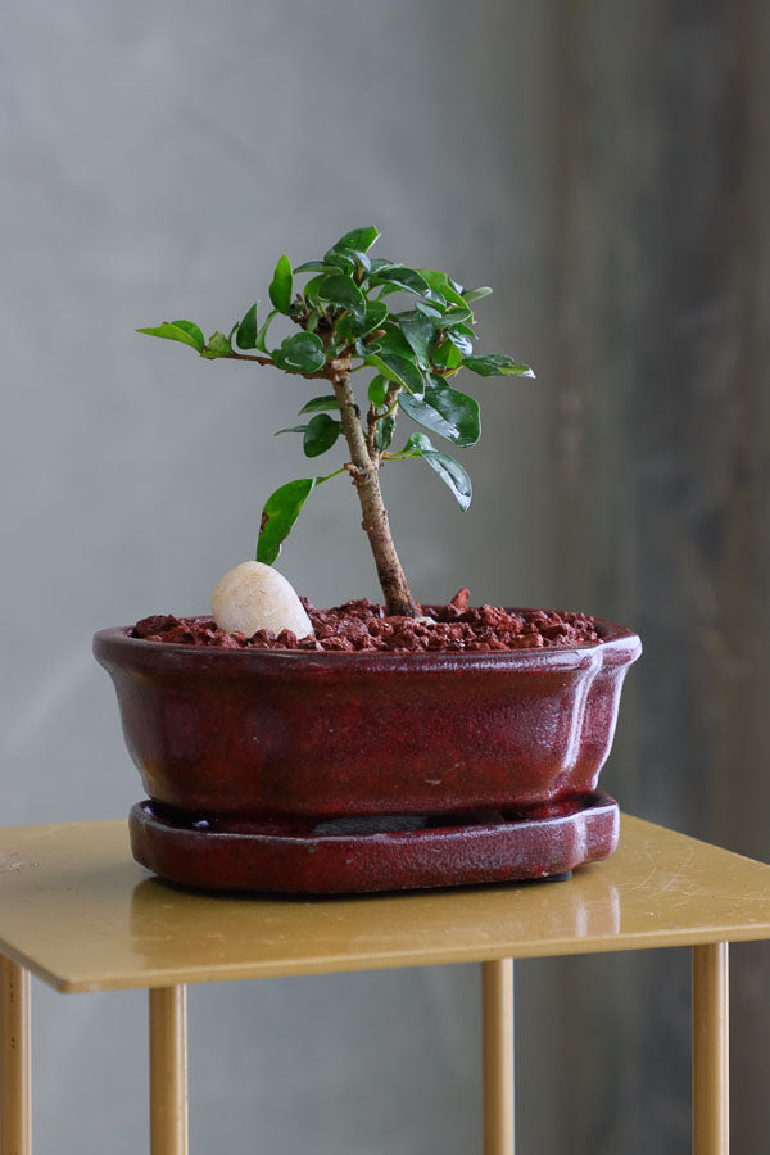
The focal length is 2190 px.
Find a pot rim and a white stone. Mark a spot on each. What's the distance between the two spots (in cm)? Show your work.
Pot rim: at (371, 661), depth ≈ 78.8 cm
White stone: at (258, 602), depth ≈ 84.3 cm
Offset in the image plane ≈ 4.9 cm
Depth offset = 84.3 − 78.8 = 5.5 cm
Total distance = √(offset in the image plane² + depth offset²) = √(4.9² + 5.5²) = 7.4 cm
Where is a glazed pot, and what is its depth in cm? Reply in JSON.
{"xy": [363, 744], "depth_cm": 79.9}
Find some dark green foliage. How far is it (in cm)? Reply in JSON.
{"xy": [354, 345], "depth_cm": 86.7}
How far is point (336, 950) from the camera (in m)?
0.74
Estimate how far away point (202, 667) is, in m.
0.80
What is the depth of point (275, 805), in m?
0.81
